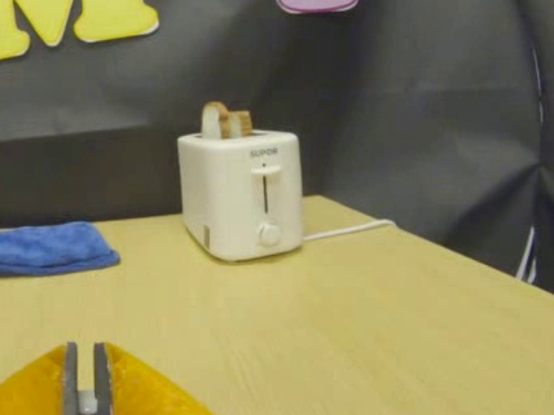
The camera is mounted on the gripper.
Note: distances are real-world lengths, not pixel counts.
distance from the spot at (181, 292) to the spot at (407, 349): 248mm
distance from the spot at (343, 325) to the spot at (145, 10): 630mm
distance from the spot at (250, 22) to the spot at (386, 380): 624mm
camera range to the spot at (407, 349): 317mm
